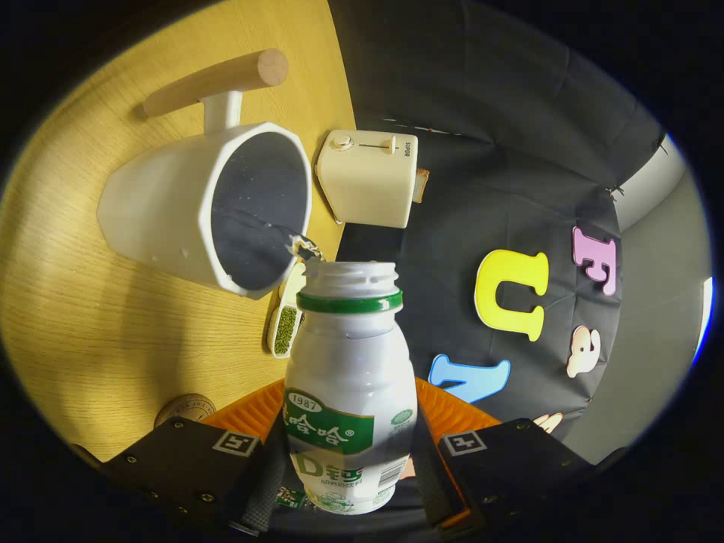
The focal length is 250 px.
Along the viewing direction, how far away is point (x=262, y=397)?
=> About 0.10 m.
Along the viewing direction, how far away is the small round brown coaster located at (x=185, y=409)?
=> About 0.16 m.
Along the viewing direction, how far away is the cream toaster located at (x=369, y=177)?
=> About 0.40 m.
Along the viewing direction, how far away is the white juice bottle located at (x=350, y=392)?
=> About 0.08 m.
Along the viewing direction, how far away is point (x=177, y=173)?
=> About 0.07 m.
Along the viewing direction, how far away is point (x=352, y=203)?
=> About 0.49 m.
